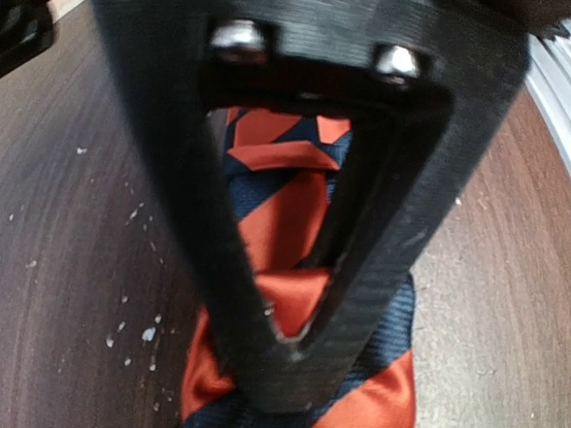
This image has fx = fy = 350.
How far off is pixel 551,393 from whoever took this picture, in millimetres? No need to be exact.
88 mm.
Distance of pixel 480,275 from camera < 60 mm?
No.
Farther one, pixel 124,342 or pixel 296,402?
Pixel 124,342.
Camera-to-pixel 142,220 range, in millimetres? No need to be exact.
130 mm.
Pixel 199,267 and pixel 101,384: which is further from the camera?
Pixel 101,384.
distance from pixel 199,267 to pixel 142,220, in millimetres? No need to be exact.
92 mm.
